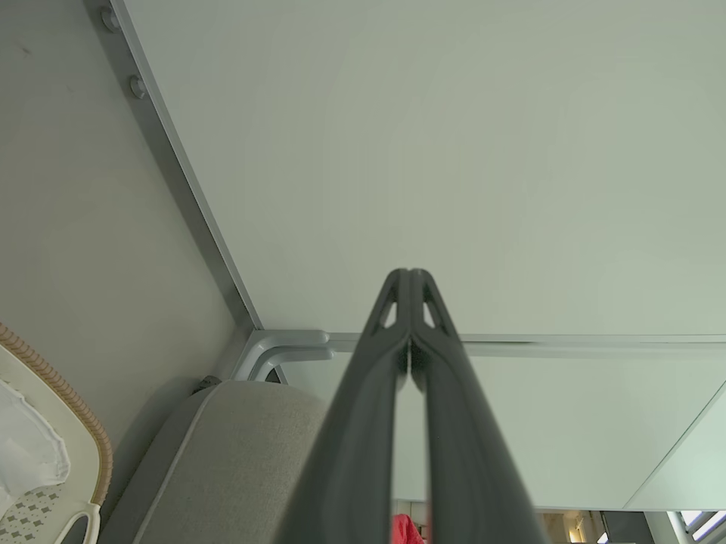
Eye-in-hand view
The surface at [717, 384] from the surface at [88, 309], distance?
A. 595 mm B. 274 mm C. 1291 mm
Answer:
C
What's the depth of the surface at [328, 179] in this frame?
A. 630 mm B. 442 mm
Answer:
A
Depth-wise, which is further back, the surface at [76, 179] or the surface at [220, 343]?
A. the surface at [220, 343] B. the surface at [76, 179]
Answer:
A
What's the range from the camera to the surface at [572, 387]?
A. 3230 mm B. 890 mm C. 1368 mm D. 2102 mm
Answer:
B
